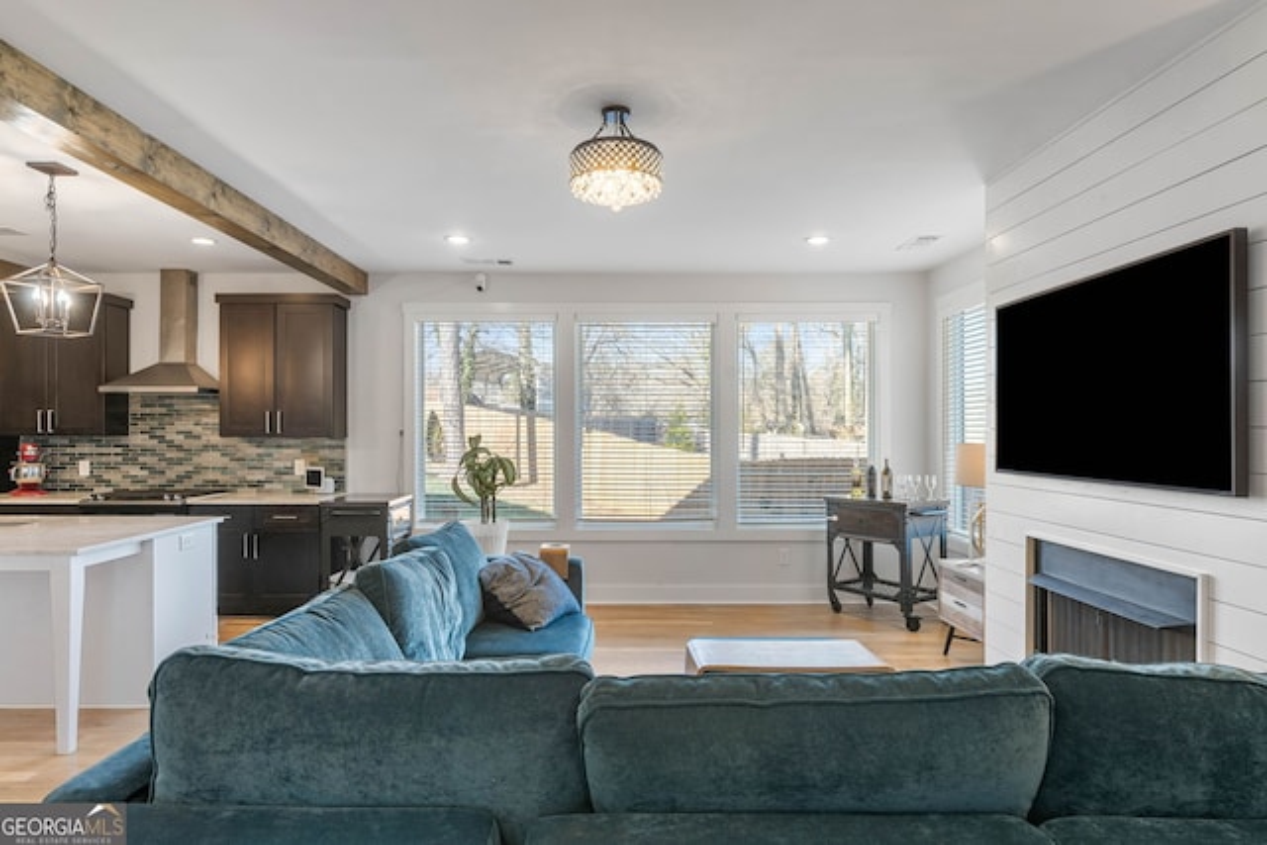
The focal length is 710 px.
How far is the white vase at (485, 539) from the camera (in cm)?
456.2
